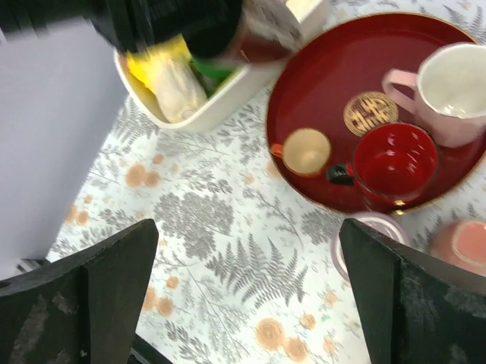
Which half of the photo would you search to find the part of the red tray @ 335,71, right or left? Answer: right
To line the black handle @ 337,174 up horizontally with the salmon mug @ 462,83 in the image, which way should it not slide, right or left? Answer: left
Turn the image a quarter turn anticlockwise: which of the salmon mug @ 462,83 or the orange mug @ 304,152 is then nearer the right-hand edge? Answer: the orange mug
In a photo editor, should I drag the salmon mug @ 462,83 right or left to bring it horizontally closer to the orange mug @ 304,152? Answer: left
